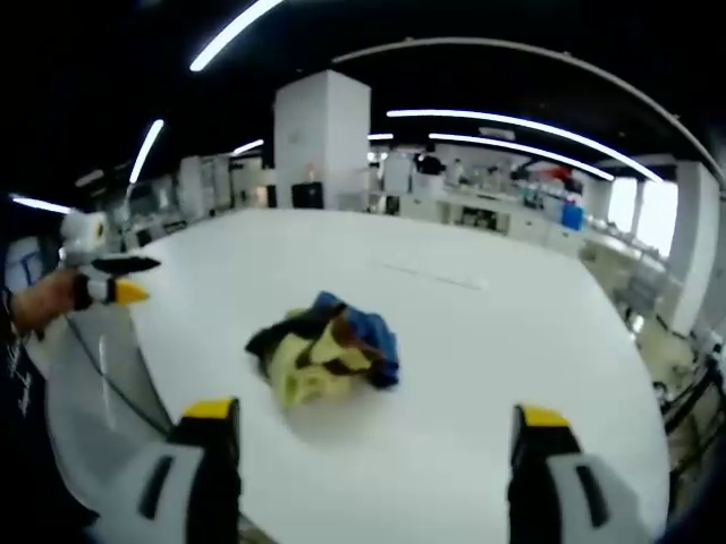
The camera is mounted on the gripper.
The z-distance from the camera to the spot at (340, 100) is 2.31 meters.
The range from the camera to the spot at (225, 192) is 4.83 meters.
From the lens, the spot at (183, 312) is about 0.42 meters away.
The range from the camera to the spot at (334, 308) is 0.25 meters.
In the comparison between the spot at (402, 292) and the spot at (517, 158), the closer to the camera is the spot at (402, 292).
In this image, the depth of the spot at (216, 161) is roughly 4.28 meters.
